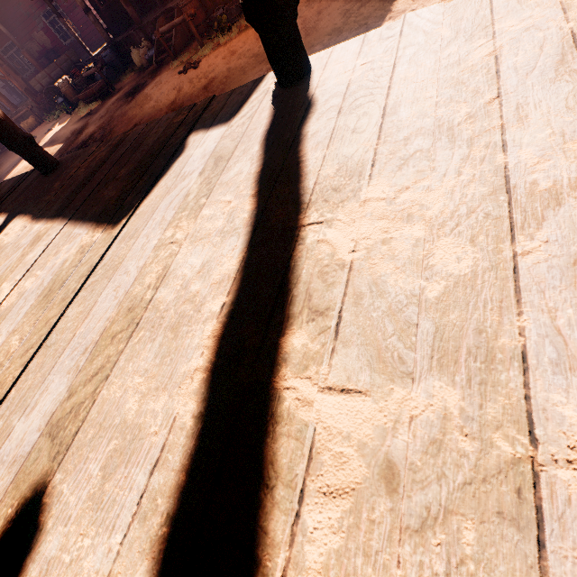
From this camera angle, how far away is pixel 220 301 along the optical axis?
1.24 metres

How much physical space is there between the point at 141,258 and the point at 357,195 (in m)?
1.30

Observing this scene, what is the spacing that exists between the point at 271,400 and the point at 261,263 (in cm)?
58

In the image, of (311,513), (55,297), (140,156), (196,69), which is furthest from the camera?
(196,69)

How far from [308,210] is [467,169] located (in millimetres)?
632

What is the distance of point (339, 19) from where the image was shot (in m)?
5.37

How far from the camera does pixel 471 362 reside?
2.46ft

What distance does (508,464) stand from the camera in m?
0.62

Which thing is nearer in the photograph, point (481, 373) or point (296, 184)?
point (481, 373)

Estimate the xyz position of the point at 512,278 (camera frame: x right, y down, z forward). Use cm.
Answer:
(63, -3, 82)

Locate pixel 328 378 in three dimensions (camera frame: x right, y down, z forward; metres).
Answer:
(0.12, 0.27, 0.86)

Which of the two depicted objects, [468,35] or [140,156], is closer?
[468,35]

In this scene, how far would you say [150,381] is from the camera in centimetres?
116

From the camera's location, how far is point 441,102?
1.36m

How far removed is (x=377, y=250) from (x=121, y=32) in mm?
19078

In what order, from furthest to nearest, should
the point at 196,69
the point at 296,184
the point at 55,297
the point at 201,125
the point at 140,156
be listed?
the point at 196,69, the point at 140,156, the point at 201,125, the point at 55,297, the point at 296,184

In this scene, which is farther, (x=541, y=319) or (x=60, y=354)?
(x=60, y=354)

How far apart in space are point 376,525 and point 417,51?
7.29 feet

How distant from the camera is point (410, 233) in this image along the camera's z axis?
103 cm

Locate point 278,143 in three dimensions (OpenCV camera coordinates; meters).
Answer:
(-0.06, -0.89, 1.77)

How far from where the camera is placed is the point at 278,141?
1.79 meters

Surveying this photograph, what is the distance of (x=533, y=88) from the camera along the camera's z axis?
3.80ft

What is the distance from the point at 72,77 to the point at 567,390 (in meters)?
21.5
